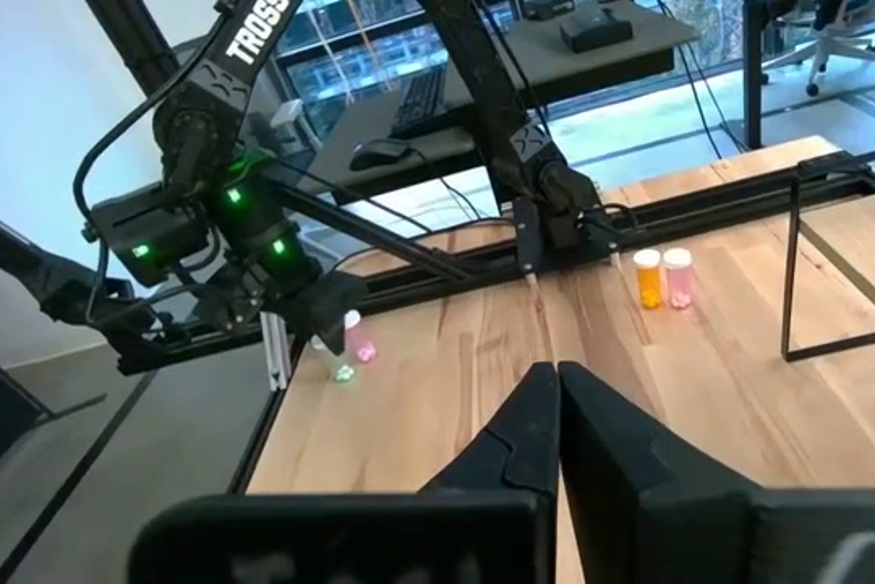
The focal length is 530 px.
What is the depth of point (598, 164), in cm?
283.8
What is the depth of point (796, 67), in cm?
313.1
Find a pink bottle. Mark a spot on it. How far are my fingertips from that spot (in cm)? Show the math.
Where the fingertips would meet: at (563, 381), depth ≈ 10.9 cm
Pink bottle: at (676, 257), depth ≈ 53.2 cm
Ahead = object depth − fingertip depth = 53.2 − 10.9 = 42.3 cm
Right of the fingertips ≈ 15.5 cm
Down from the fingertips ≈ -5.4 cm
Straight-line distance = √(ahead² + right² + down²) = √(42.3² + 15.5² + (-5.4)²) = 45.4 cm
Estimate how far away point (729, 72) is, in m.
3.30
